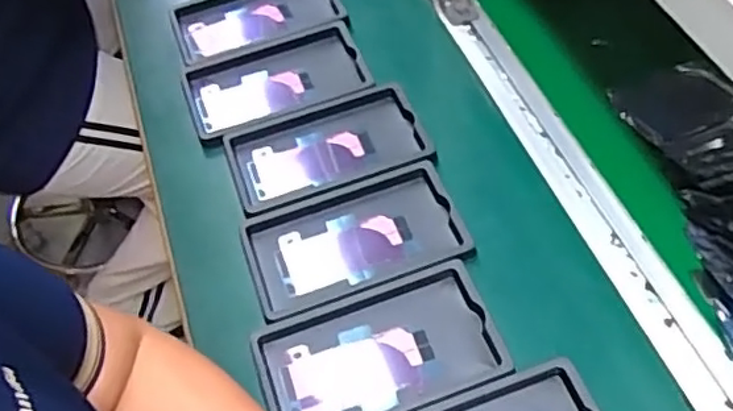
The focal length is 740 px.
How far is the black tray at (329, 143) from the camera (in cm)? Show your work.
Edge pixels: (233, 177), (416, 117)
Physical span: about 16.2 cm
Apparent span = sqrt((416 - 233)^2 + (177 - 117)^2) = 193 px
Depth = focal length * physical span / apparent span = 740 * 16.2 / 193 = 62.1 cm
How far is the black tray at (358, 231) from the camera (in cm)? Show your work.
Edge pixels: (251, 273), (452, 203)
Physical span: about 16.3 cm
Apparent span = sqrt((452 - 251)^2 + (273 - 203)^2) = 213 px
Depth = focal length * physical span / apparent span = 740 * 16.3 / 213 = 56.6 cm
